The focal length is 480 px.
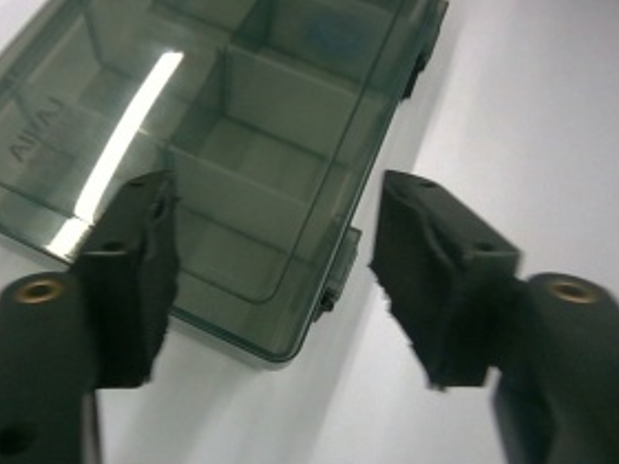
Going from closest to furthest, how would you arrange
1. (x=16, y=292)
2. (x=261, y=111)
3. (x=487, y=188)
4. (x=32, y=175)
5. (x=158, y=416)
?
1. (x=16, y=292)
2. (x=32, y=175)
3. (x=158, y=416)
4. (x=261, y=111)
5. (x=487, y=188)

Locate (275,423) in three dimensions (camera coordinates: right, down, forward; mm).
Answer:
(-12, 67, 169)

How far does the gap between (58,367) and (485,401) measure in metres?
0.168

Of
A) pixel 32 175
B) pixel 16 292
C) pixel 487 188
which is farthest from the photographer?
pixel 487 188

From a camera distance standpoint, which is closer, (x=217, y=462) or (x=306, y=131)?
(x=217, y=462)

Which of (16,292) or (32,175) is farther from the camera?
(32,175)

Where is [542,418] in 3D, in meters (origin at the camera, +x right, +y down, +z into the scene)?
(0.032, 0.026, 0.071)

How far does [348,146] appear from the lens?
163mm

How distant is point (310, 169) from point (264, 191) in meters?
0.058

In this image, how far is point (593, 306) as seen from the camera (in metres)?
0.078

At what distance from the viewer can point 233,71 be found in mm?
187

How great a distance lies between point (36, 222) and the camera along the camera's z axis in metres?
0.134

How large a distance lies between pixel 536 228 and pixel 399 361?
0.090 m

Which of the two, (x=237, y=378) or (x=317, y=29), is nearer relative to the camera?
(x=237, y=378)

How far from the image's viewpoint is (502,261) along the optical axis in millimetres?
80

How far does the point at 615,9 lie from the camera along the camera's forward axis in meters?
0.299

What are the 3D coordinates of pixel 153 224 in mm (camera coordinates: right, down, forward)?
(-29, -1, 86)

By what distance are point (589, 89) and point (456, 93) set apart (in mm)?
73

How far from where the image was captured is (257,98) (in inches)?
7.75

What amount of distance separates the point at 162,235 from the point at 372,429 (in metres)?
0.121

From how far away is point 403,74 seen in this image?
18.4cm

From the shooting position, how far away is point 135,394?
162 mm

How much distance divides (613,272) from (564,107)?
0.288 ft
